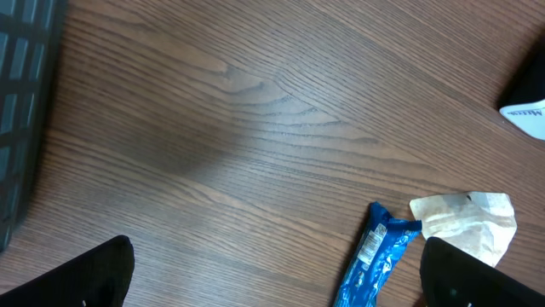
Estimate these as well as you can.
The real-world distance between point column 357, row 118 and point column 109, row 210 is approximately 279mm.
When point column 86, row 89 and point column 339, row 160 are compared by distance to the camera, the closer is point column 86, row 89.
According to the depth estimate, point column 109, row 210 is 279mm from the camera.
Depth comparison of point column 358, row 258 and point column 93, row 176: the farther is point column 358, row 258.
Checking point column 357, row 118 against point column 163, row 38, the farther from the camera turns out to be point column 357, row 118.
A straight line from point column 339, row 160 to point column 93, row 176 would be 257mm long.
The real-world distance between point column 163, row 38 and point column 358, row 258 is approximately 314mm.
